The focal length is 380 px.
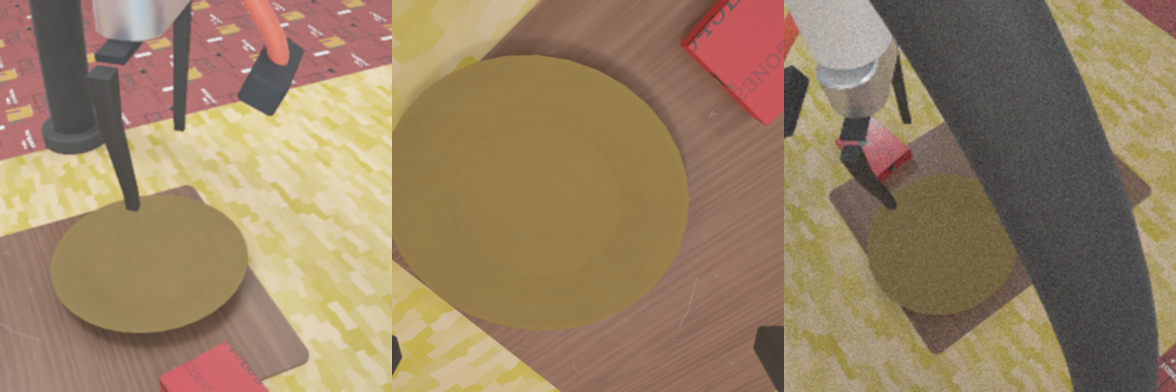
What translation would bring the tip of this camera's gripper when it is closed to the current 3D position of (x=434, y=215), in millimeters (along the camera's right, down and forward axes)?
(-102, -30, 147)

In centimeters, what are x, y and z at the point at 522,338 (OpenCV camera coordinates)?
(-5.5, 12.1, 31.9)

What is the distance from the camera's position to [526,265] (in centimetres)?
28.2

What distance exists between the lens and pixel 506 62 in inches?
8.26

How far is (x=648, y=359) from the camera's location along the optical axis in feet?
1.080

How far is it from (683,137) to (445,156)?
0.501ft

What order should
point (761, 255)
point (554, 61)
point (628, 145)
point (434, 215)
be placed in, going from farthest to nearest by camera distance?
1. point (761, 255)
2. point (434, 215)
3. point (628, 145)
4. point (554, 61)

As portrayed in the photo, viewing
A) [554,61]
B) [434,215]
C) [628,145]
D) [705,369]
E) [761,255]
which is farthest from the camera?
[705,369]

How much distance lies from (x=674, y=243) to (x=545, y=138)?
11.3 cm

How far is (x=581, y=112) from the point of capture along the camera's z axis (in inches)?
8.96

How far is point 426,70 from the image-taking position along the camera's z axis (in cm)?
22.9

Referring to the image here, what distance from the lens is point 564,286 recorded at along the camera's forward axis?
0.286 m

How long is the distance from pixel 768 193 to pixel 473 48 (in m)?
0.215

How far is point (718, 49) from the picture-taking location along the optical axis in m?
0.203

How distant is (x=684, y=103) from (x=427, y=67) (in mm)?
158

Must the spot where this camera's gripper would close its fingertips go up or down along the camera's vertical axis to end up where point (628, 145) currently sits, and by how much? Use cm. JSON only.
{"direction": "up", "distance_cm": 7.5}

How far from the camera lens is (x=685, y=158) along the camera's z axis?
9.88 inches

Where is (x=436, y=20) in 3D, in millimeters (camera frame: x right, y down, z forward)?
(-87, -101, 217)

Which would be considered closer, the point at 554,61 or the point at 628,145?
the point at 554,61

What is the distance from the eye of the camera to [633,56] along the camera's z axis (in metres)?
0.224

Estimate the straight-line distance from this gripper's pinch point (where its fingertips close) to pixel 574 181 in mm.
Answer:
152

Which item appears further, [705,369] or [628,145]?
[705,369]

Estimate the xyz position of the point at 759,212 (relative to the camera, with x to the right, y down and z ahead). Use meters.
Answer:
(0.121, 0.012, 0.268)

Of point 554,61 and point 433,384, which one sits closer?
point 554,61

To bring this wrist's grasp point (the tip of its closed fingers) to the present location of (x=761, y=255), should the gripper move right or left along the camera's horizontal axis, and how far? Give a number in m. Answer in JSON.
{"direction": "right", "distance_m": 0.132}

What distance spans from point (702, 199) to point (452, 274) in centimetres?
18.7

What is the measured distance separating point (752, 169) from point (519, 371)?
26.0 centimetres
